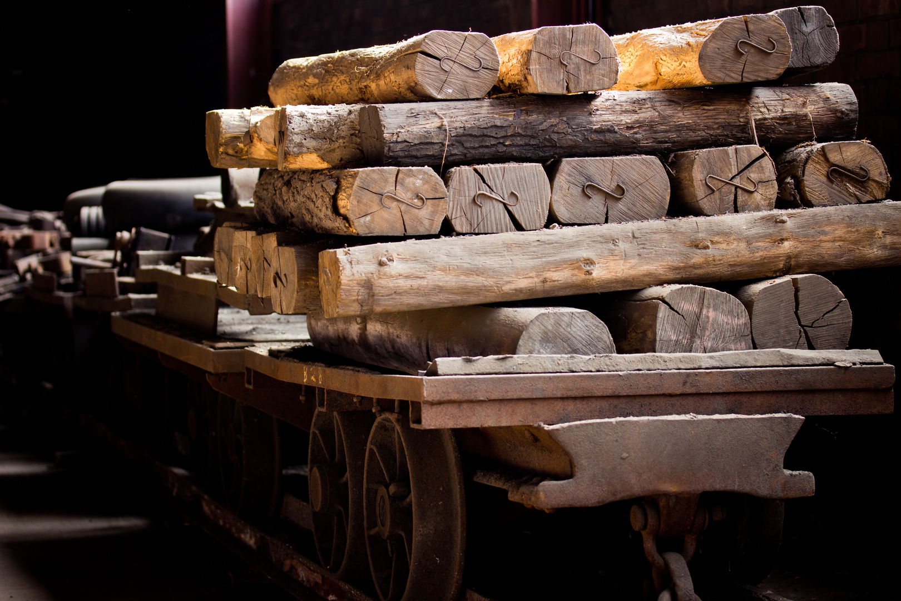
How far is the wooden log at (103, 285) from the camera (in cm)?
818.0
